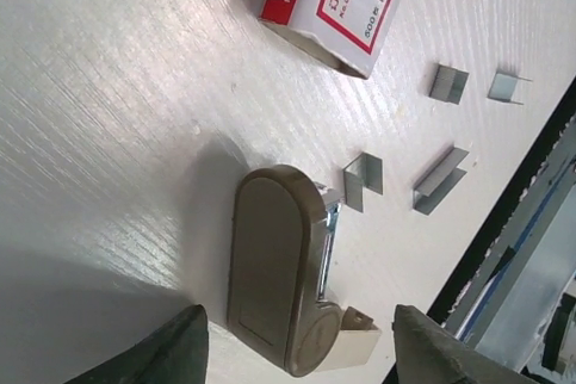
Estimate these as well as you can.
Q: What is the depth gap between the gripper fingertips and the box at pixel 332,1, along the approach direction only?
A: Approx. 4.1 cm
